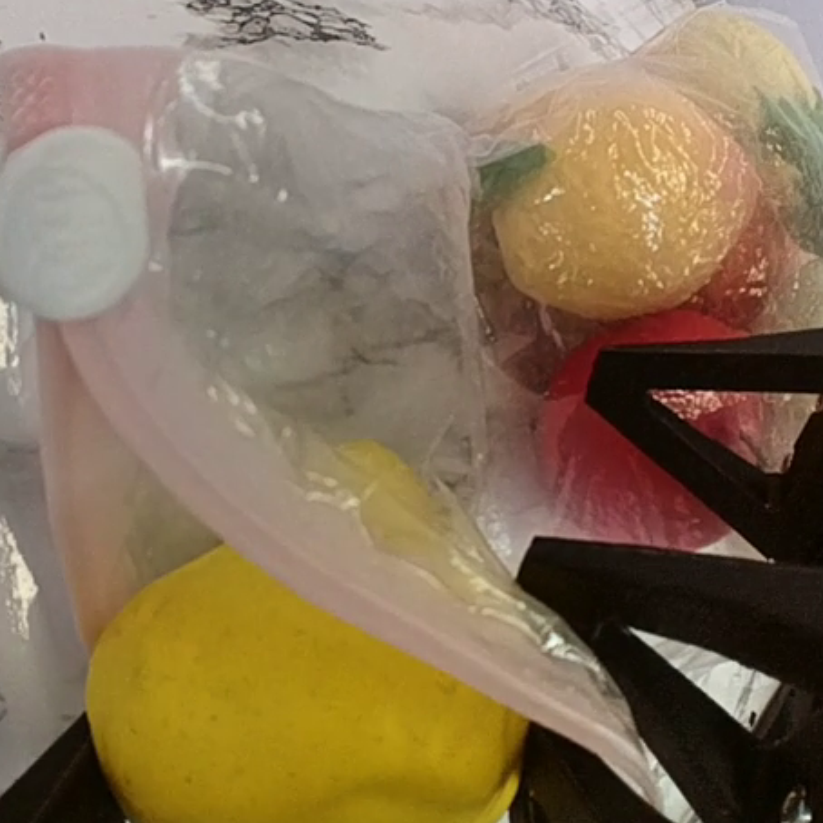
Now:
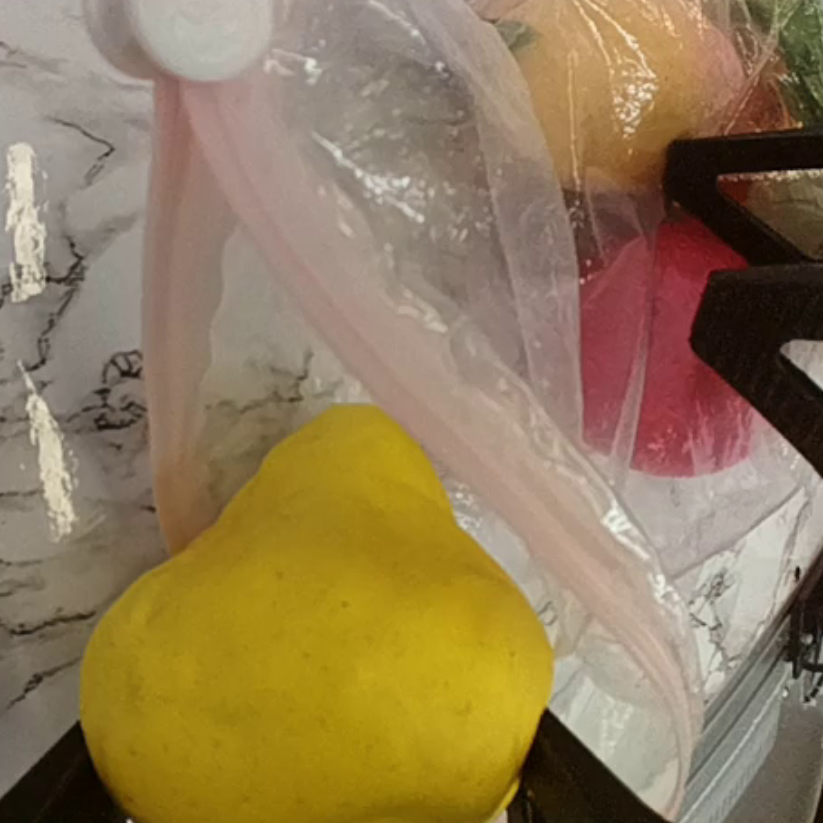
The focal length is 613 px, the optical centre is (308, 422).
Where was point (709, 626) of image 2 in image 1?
hidden
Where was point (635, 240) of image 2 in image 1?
moved
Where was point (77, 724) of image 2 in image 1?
on the gripper
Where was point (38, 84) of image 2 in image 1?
out of view
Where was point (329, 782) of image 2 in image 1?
moved
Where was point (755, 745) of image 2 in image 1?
out of view
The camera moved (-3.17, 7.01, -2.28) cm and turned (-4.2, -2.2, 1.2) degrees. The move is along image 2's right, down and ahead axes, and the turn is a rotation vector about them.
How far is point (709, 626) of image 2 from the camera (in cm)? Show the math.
In image 1: hidden, so can't triangulate
Estimated depth ≈ 25.3 cm
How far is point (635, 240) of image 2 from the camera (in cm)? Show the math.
In image 1: it moved, so can't triangulate
Estimated depth ≈ 14.5 cm
